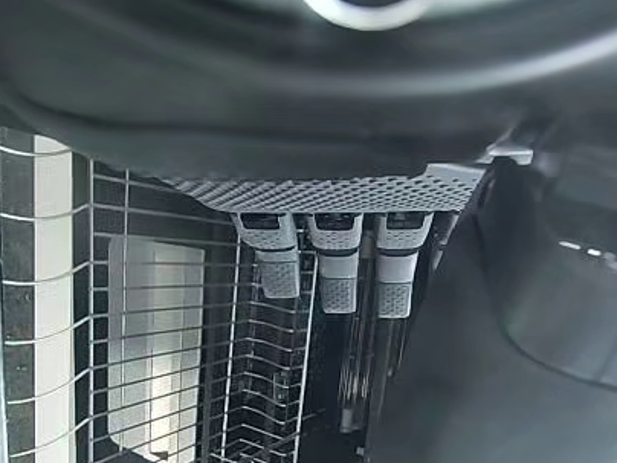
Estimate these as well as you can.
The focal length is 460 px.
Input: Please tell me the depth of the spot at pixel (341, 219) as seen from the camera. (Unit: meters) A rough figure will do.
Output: 0.15 meters
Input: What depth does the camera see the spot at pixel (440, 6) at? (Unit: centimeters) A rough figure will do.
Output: 5 centimeters
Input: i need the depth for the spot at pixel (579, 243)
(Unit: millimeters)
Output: 49 millimeters
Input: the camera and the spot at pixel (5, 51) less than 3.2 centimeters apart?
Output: nope
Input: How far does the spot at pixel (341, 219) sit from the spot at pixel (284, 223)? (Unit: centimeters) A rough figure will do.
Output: 2 centimeters
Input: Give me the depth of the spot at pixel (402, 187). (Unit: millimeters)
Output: 102 millimeters
